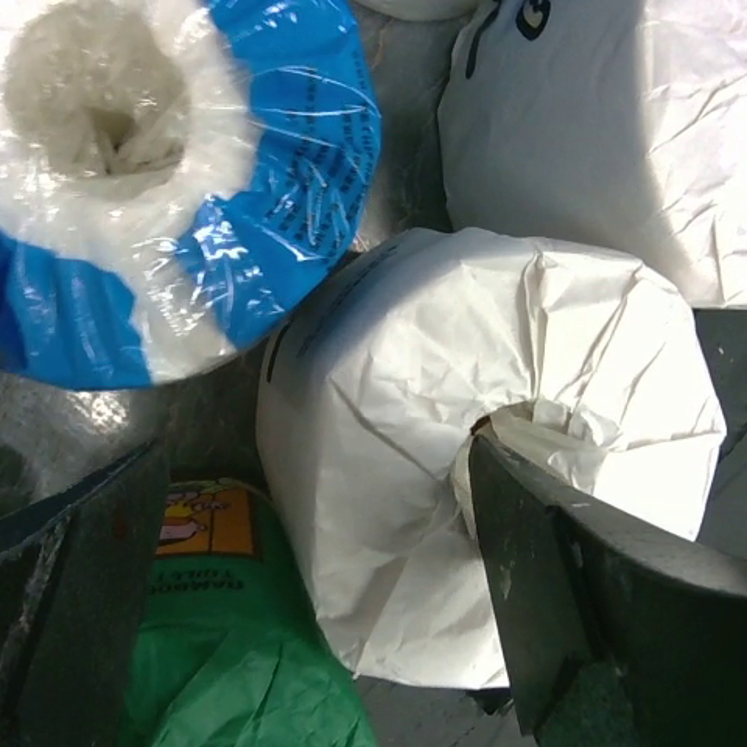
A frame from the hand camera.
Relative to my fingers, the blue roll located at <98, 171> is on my left.
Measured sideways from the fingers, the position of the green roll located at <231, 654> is two centimetres left.
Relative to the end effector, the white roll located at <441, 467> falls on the right.
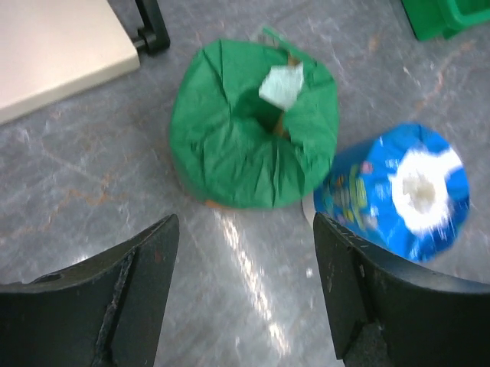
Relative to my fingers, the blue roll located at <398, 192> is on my right.
